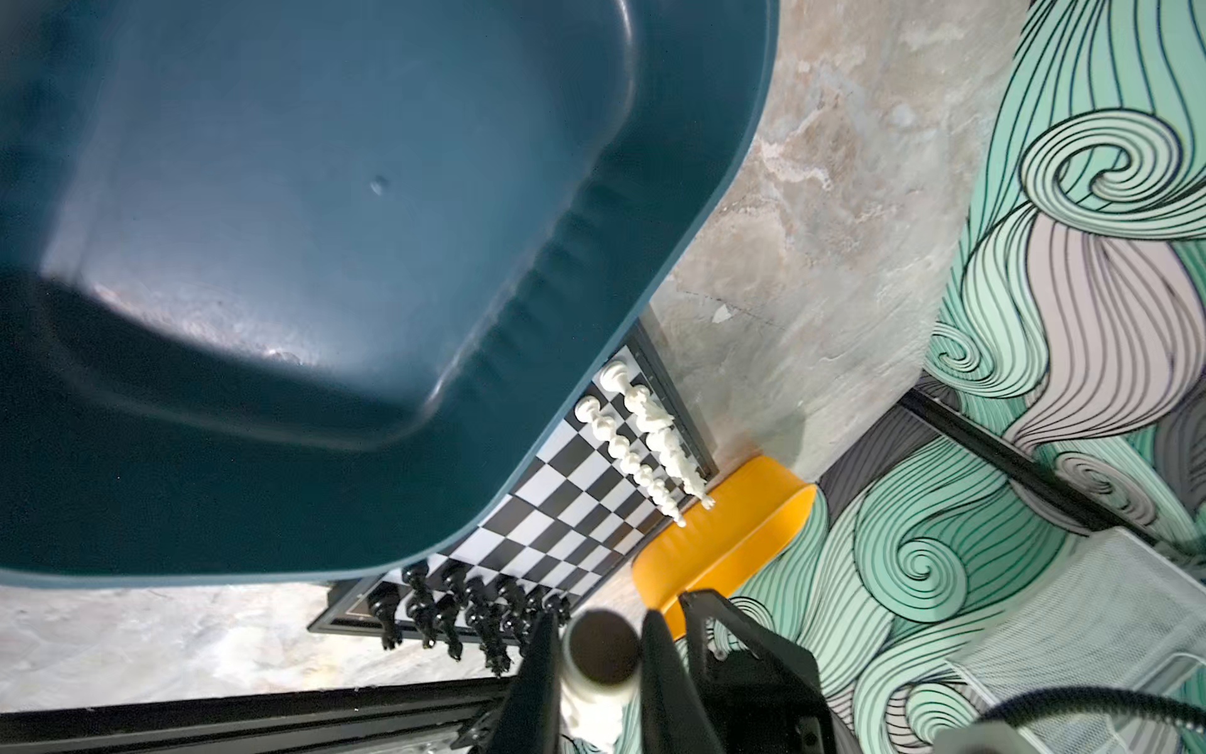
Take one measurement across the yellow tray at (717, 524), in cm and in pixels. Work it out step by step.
Real size ≈ 21.7 cm
Opposite edges: (647, 606), (797, 477)
Size in pixels = √((797 − 647)² + (606 − 477)²) = 198 px
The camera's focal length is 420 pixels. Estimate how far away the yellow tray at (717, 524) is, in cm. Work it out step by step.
Distance = focal length × real size / size in pixels = 420 × 21.7 / 198 = 46.0 cm
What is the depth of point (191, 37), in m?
0.112
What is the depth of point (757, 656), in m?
0.200
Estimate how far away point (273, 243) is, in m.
0.148
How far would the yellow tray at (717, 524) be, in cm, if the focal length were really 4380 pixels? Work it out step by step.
Distance = focal length × real size / size in pixels = 4380 × 21.7 / 198 = 480.0 cm
